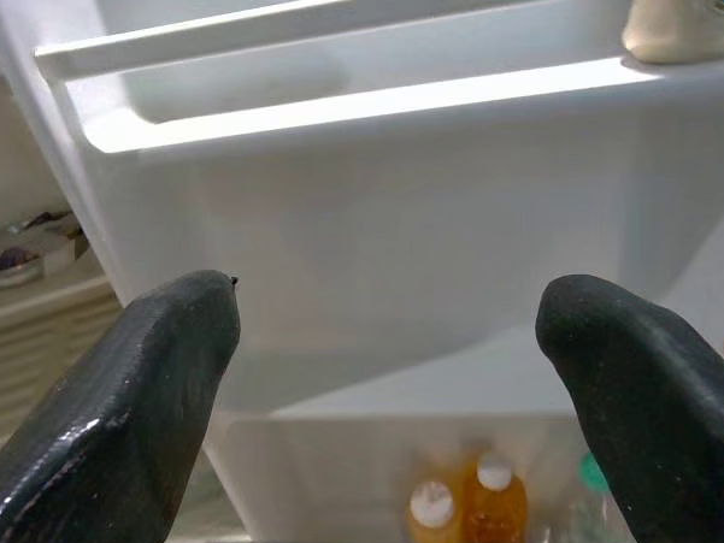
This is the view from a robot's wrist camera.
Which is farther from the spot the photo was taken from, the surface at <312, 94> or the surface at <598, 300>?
The surface at <312, 94>.
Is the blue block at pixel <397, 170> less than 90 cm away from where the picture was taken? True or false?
Not in the image.
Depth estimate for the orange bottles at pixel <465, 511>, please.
Roughly 48.3 cm.
